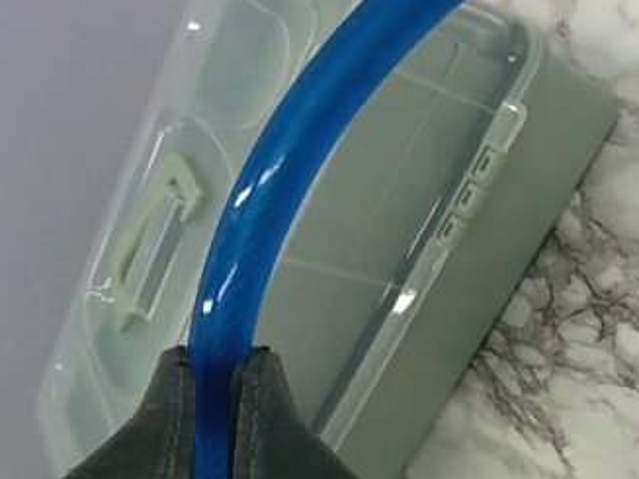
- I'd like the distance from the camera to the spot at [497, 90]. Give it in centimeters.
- About 40.9 centimeters.
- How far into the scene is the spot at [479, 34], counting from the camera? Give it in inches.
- 15.7 inches from the camera.
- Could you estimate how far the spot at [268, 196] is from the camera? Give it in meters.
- About 0.133 meters.
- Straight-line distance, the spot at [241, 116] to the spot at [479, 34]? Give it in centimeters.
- Close to 13.0 centimeters.
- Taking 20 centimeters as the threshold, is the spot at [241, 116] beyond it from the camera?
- Yes.
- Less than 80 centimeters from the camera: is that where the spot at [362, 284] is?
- Yes.
